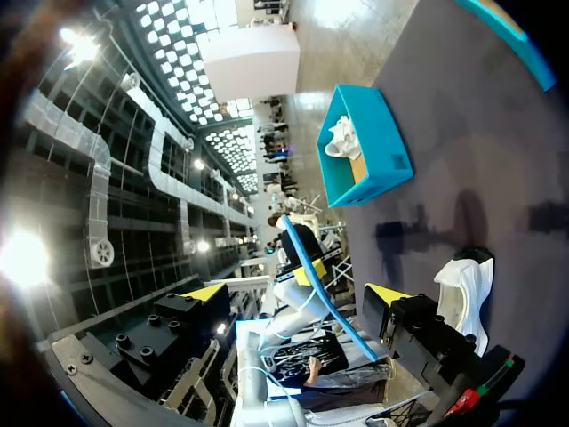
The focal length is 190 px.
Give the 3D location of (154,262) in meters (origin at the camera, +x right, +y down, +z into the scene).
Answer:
(-4.122, 1.276, 4.150)

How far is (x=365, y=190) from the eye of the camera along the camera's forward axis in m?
0.51

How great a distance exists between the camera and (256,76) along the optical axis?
4118 mm

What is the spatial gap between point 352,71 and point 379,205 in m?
2.18

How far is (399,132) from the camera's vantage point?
1.357 ft

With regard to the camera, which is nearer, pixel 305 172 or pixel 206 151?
pixel 305 172

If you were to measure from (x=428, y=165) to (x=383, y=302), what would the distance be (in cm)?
40.0

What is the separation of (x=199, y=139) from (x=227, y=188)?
2465 millimetres

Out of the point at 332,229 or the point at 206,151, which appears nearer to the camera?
the point at 332,229

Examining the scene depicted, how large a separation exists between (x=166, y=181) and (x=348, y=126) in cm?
591.3

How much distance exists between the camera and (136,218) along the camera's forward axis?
3640 millimetres

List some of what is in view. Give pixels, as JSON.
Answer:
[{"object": "table shoe", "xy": [462, 288]}, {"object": "insole", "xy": [308, 262]}]

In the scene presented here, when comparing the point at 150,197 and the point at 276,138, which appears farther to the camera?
the point at 276,138

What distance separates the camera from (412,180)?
1.340 ft

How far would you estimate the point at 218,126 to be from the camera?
653.2 cm

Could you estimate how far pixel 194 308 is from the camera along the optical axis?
0.07 metres

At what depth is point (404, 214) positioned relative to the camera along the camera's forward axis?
1.550 ft

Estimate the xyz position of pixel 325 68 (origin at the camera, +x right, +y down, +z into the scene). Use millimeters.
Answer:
(503, -2616, 2479)
